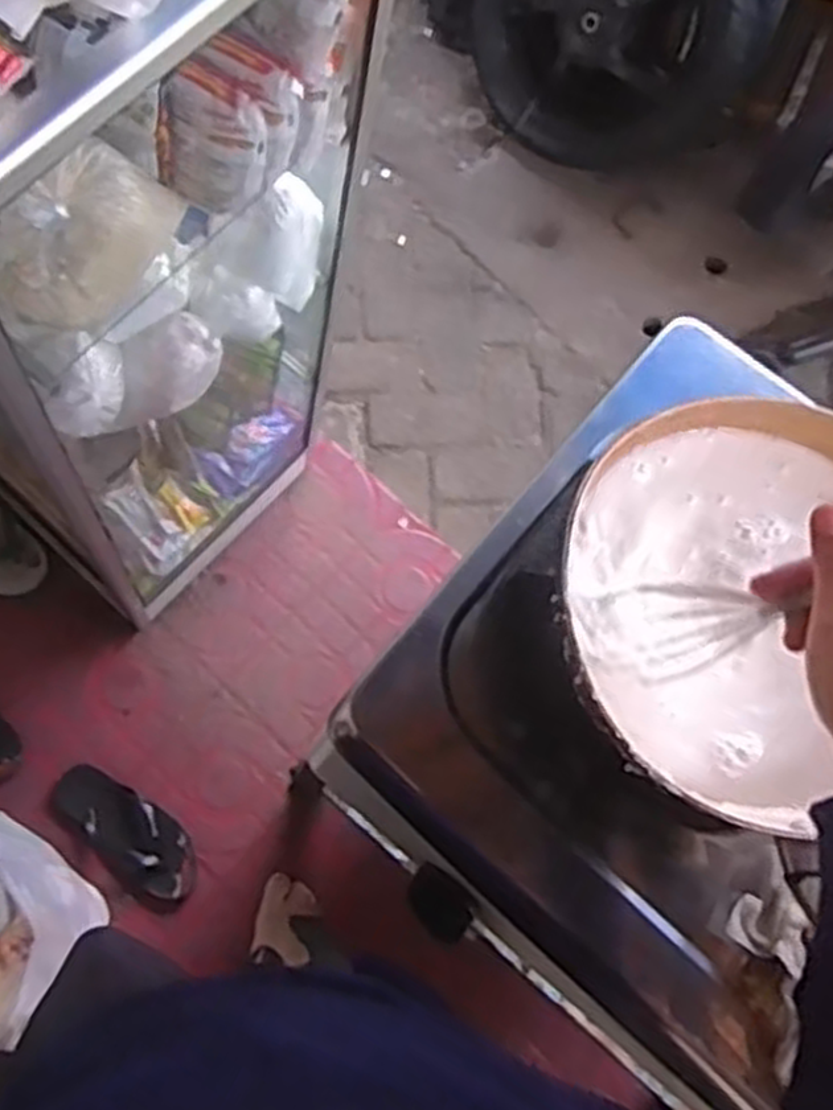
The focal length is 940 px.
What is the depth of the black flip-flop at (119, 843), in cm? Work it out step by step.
Edges: (66, 770), (189, 895)
True size ≈ 24.6 cm
Apparent size = √((189 − 66)² + (895 − 770)²) = 175 px
Distance = focal length × true size / apparent size = 940 × 24.6 / 175 = 132.1 cm
